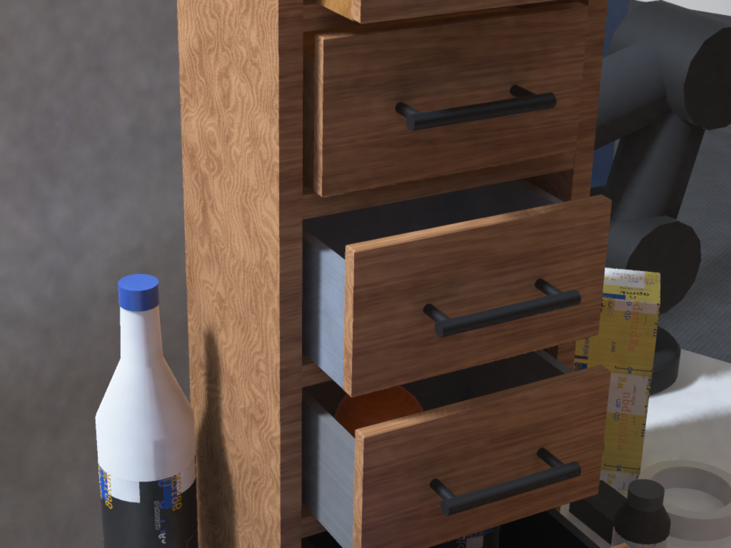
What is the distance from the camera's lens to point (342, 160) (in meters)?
0.943

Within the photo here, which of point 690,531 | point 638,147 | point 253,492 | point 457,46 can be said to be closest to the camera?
point 457,46

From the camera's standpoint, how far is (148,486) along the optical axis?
1.097 meters

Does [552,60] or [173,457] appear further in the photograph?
[173,457]

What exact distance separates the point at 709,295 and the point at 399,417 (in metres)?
2.251

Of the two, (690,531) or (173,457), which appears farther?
(690,531)

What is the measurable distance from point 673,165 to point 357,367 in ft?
2.057

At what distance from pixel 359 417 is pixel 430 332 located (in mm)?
136

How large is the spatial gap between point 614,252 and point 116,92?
0.541m

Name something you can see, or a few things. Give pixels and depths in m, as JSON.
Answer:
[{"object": "bottle", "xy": [642, 517], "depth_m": 1.189}]

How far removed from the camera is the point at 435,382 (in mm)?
1205

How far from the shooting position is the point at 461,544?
1124mm

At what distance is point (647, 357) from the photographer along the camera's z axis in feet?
4.293

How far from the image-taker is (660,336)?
5.221ft

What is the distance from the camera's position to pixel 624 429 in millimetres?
1343

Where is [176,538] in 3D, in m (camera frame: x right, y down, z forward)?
(-0.149, 0.209, 1.127)

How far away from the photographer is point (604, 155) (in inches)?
109.68

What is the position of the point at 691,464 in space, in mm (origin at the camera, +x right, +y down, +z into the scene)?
(313, 183, 1371)
